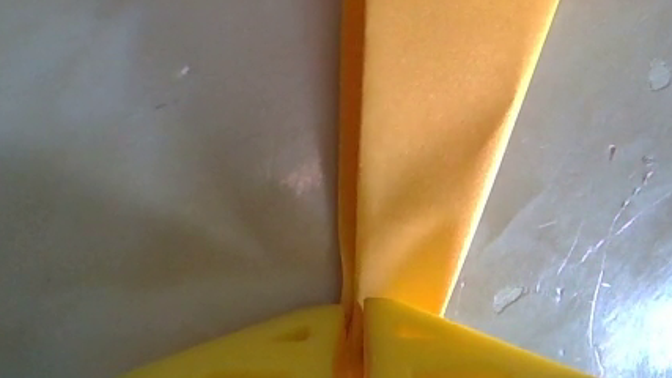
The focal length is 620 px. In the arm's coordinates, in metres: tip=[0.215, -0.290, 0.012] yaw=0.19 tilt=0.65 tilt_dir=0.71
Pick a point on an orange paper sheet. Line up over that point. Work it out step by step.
Orange paper sheet: pixel (460, 37)
Where the gripper would land: (350, 327)
Gap right in the image ≈ 0.014 m
Gap up in the image ≈ 0.044 m
Image right, in the arm's axes = (cos(yaw), sin(yaw)) = (cos(0.19), sin(0.19)) = (0.982, 0.189)
Image up, in the arm's axes = (-sin(yaw), cos(yaw)) = (-0.189, 0.982)
Move = gap right × image right + gap up × image up = 0.014 × (0.982, 0.189) + 0.044 × (-0.189, 0.982) = (0.005, 0.046) m
Target = tip + move = (0.215, -0.290) + (0.005, 0.046) = (0.220, -0.244) m
Distance to move = √(0.005² + 0.046²) = 0.046 m
Lined up before moving (within 0.02 m)? 0.046 ≥ 0.02, so no
